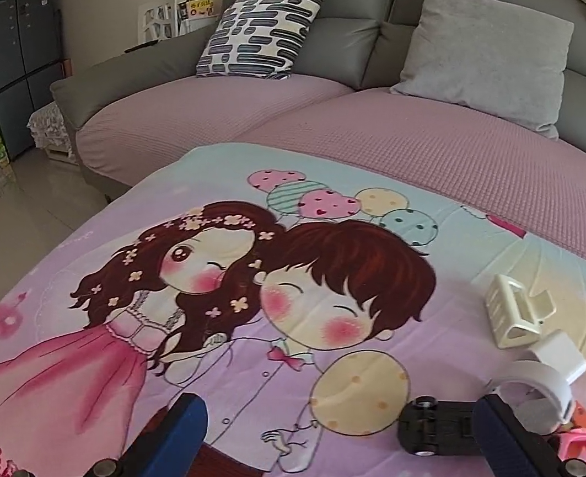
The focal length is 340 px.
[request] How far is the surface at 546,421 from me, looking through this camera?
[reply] 13.3 centimetres
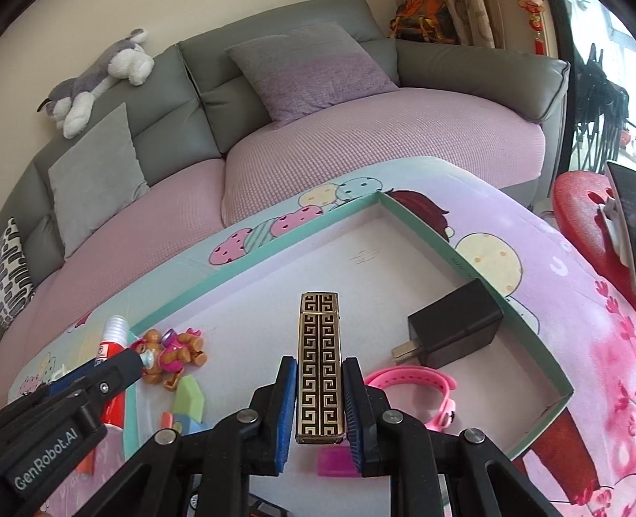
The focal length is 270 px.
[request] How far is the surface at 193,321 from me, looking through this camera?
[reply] 24.3 centimetres
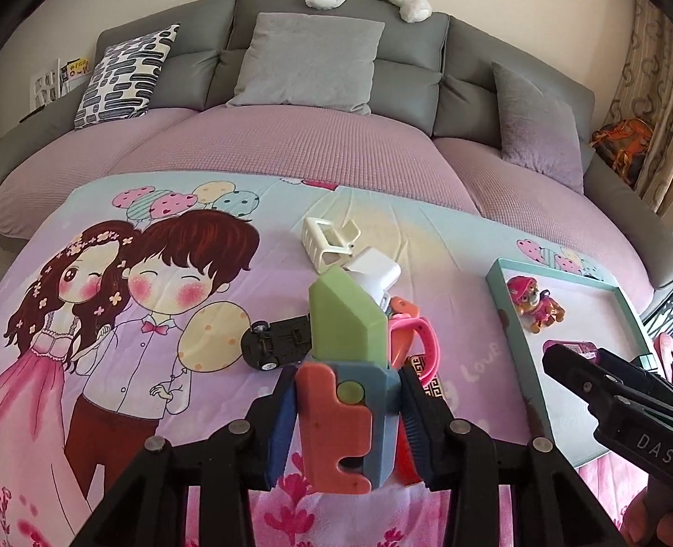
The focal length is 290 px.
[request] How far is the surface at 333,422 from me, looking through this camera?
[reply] 10.0 centimetres
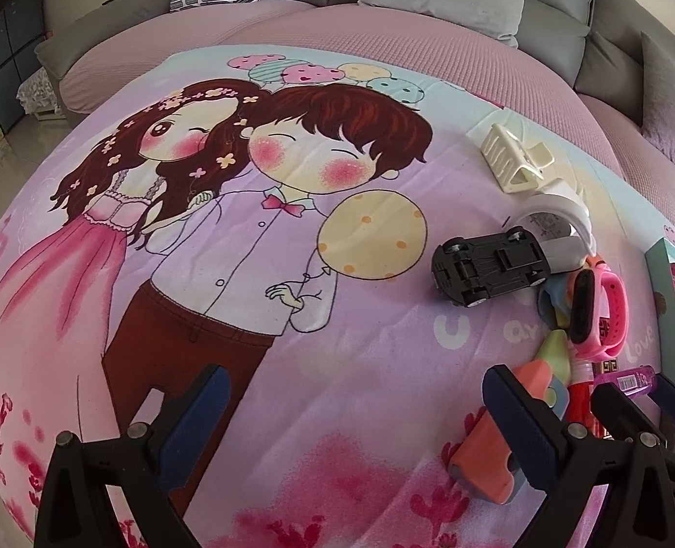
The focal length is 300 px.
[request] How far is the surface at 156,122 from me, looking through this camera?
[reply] 20.6 centimetres
